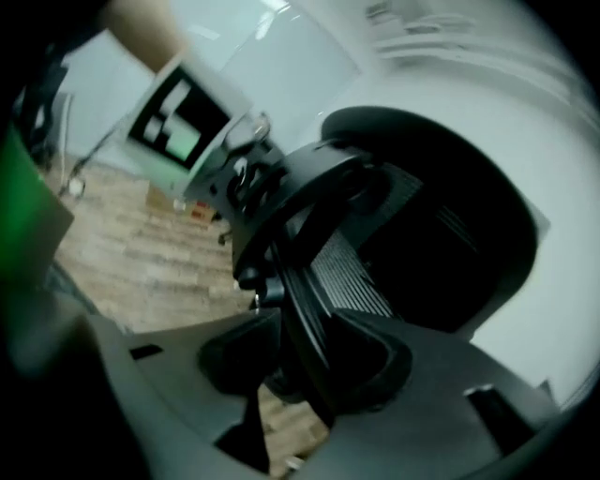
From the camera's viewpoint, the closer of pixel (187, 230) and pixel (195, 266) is pixel (195, 266).
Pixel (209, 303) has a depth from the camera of 88.4 centimeters.
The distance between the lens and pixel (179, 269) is 89.3 centimeters.
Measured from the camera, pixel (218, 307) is 91.1 centimeters away.
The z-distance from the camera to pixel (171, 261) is 88.2 centimeters.
